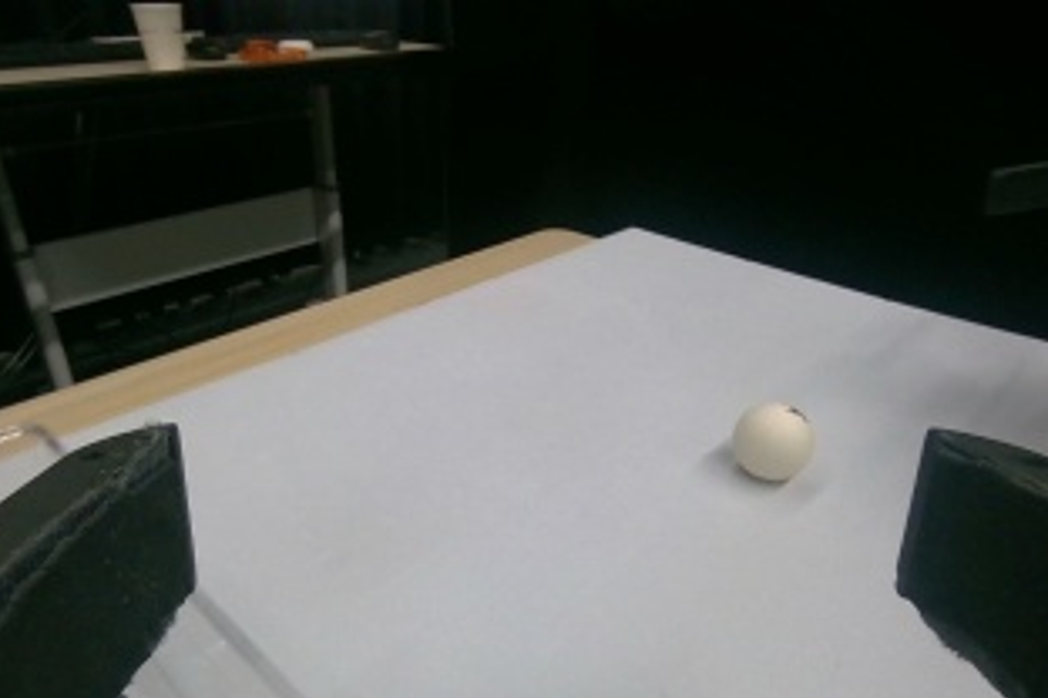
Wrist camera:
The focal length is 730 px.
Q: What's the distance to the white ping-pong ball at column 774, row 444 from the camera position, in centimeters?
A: Approximately 36.3 centimeters.
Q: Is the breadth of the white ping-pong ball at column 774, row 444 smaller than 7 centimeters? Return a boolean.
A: True
